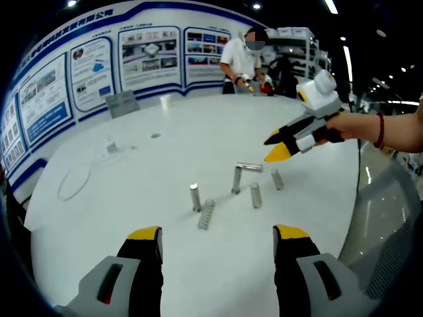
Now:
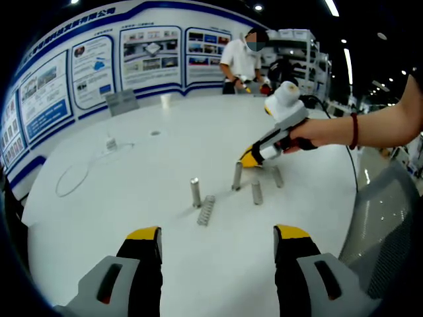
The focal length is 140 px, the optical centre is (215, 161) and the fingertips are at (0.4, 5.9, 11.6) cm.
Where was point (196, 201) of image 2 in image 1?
[196, 205]
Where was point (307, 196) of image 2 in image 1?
[306, 198]
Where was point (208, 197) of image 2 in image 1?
[208, 201]
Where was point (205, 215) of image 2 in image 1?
[205, 219]
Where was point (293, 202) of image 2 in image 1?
[293, 204]
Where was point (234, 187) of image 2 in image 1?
[233, 190]
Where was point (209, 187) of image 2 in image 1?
[208, 192]
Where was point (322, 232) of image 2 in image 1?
[322, 232]
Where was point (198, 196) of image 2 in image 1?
[198, 200]
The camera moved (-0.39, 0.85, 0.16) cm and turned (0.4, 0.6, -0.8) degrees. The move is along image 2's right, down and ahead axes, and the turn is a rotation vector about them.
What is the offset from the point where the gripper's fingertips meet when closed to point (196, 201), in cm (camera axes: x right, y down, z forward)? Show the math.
In image 1: (196, 205)
Lens distortion: small
Corrected for the turn = (196, 205) rotated by (-0.4, -0.6, 0.8) degrees = (194, 206)
Disparity in y = 206 − 201 = 5 px, too small to triangulate
Estimated depth ≈ 21.3 cm
Right of the camera = (x − centre x) × depth ÷ focal length = (196 − 215) × 21.3 ÷ 140 = -2.9 cm
Down from the camera = (y − centre y) × depth ÷ focal length = (201 − 161) × 21.3 ÷ 140 = 6.1 cm
From the fingertips = (right, down, depth) − fingertips = (-2.9, 6.1, 21.3) − (0.4, 5.9, 11.6) = (-3.3, 0.2, 9.7) cm
Is that point where the fingertips would close? no
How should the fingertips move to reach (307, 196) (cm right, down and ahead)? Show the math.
In image 1: (306, 198)
Lens distortion: too large to triangulate
Estimated depth ≈ 23.6 cm
Right of the camera ≈ 18.7 cm
Down from the camera ≈ 7.1 cm
From the fingertips = (right, down, depth) − fingertips = (18.7, 7.1, 23.6) − (0.4, 5.9, 11.6) = (18.3, 1.2, 12.0) cm
Is that point where the fingertips would close? no
